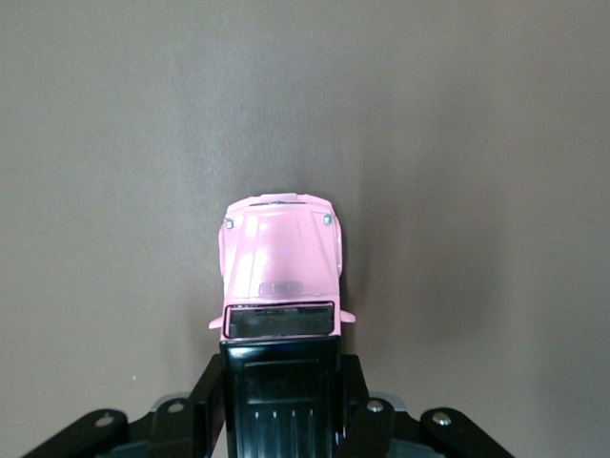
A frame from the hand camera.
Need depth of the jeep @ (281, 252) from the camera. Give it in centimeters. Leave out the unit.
14.5
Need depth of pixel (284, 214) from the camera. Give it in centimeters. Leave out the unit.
14.7
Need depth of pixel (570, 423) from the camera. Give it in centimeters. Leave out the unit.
18.4
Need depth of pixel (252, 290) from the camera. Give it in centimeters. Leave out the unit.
14.2
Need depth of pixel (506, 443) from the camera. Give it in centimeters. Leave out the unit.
18.5
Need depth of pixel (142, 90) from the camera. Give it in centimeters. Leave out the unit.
16.7
